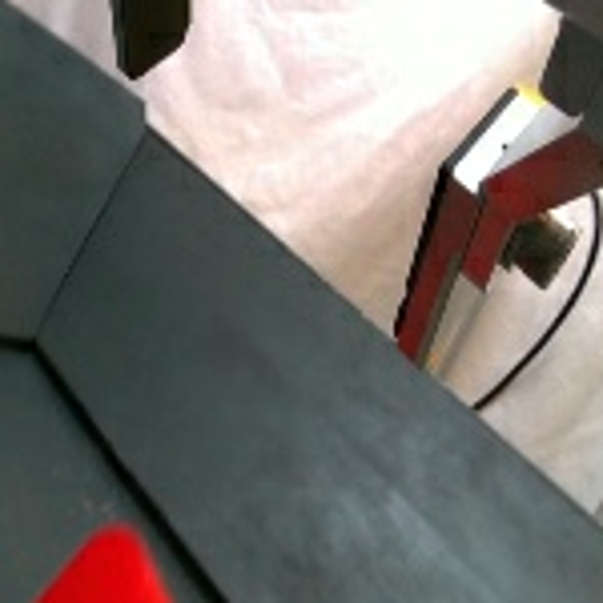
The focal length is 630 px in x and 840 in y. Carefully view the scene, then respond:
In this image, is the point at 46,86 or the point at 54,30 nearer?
the point at 46,86

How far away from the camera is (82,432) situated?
425 mm

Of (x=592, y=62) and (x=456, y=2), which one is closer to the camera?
(x=592, y=62)

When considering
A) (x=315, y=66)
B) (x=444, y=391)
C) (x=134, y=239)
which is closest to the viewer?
(x=444, y=391)

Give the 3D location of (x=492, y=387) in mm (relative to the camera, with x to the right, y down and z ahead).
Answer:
(160, 55, 552)

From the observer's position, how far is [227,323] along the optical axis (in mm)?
481

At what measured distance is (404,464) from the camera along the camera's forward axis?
16.85 inches

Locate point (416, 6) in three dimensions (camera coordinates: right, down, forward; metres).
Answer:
(0.115, -0.226, 0.652)

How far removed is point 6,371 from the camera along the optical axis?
418mm

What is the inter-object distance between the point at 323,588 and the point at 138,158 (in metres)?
0.35

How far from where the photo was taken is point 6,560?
287mm

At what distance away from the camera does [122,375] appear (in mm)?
445

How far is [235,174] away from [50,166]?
0.808 feet

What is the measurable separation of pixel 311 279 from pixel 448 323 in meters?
0.12

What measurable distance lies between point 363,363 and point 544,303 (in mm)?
174

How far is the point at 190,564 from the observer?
0.38 meters

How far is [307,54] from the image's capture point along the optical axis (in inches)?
27.09

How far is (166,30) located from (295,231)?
1.671 feet

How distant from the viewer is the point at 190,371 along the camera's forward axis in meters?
0.45

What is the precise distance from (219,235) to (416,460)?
21.7 cm

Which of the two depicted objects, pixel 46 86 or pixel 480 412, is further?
pixel 480 412

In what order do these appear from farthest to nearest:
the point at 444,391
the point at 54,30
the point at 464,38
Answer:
the point at 54,30 → the point at 464,38 → the point at 444,391

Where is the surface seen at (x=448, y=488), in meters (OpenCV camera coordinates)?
(0.094, 0.091, 0.421)
